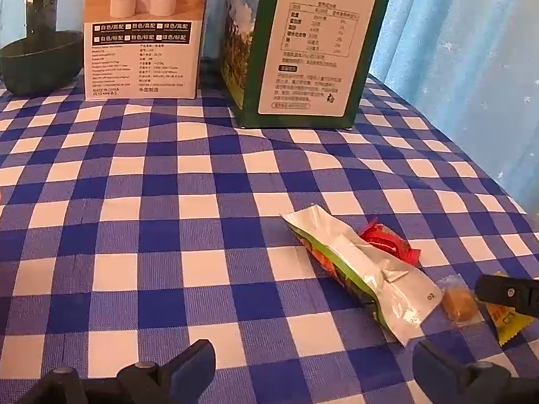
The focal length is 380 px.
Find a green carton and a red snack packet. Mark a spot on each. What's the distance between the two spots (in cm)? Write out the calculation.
Green carton: at (306, 2), depth ~ 27.5 cm
Red snack packet: at (376, 234), depth ~ 25.7 cm
Difference across the image ~ 21.2 cm
Depth difference = 27.5 - 25.7 = 1.8 cm
Total distance = sqrt(difference across the image**2 + depth difference**2) = sqrt(21.2**2 + 1.8**2) = 21.3 cm
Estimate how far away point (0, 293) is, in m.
0.167
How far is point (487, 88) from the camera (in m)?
0.661
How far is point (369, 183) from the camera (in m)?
0.320
